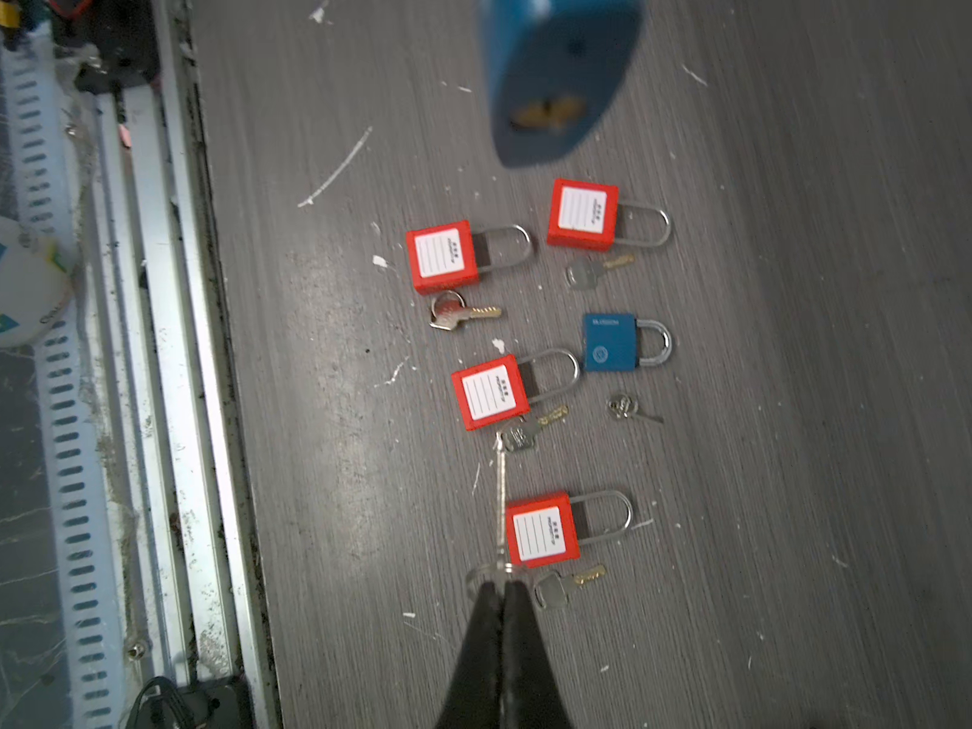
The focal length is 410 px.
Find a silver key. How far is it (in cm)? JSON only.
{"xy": [449, 310], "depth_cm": 29.4}
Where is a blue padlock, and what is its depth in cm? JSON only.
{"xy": [611, 330], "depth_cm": 28.1}
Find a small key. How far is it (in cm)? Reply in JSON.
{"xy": [583, 271], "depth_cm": 29.8}
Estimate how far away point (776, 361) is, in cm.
29.2
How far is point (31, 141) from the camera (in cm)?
30.7
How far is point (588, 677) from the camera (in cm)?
27.7
